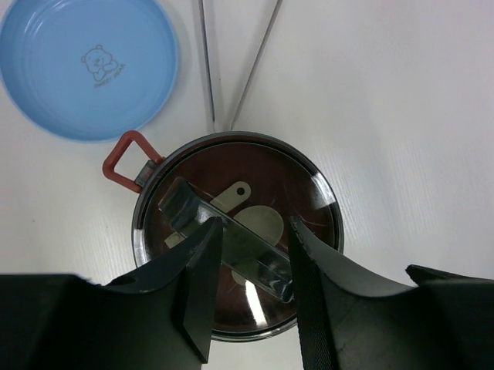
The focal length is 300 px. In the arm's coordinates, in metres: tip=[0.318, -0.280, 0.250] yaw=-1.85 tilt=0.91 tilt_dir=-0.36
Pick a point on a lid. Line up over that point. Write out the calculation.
Lid: at (263, 185)
Spot straight below the gripper: (244, 216)
Error right in the picture ~ 0.013 m
Error up in the picture ~ 0.021 m
Picture right, in the arm's axes = (cos(yaw), sin(yaw)) = (cos(-1.85), sin(-1.85)) = (-0.276, -0.961)
Picture up, in the arm's axes = (-sin(yaw), cos(yaw)) = (0.961, -0.276)
Move = error right * picture right + error up * picture up = 0.013 * (-0.276, -0.961) + 0.021 * (0.961, -0.276) = (0.017, -0.018) m
Target = tip + move = (0.318, -0.280) + (0.017, -0.018) = (0.335, -0.298) m
Length of the move = sqrt(0.017**2 + (-0.018)**2) = 0.025 m
Lined up before the move (within 0.02 m)? 0.025 >= 0.02, so no
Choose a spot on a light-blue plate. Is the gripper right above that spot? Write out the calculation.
Light-blue plate: at (89, 65)
Spot straight below the gripper: (244, 216)
Error right in the picture ~ -0.177 m
Error up in the picture ~ 0.170 m
Picture right, in the arm's axes = (cos(yaw), sin(yaw)) = (cos(-1.85), sin(-1.85)) = (-0.276, -0.961)
Picture up, in the arm's axes = (-sin(yaw), cos(yaw)) = (0.961, -0.276)
Move = error right * picture right + error up * picture up = -0.177 * (-0.276, -0.961) + 0.170 * (0.961, -0.276) = (0.212, 0.123) m
Target = tip + move = (0.318, -0.280) + (0.212, 0.123) = (0.530, -0.157) m
Length of the move = sqrt(0.212**2 + 0.123**2) = 0.245 m
Lined up (within 0.02 m)? 0.245 >= 0.02, so no
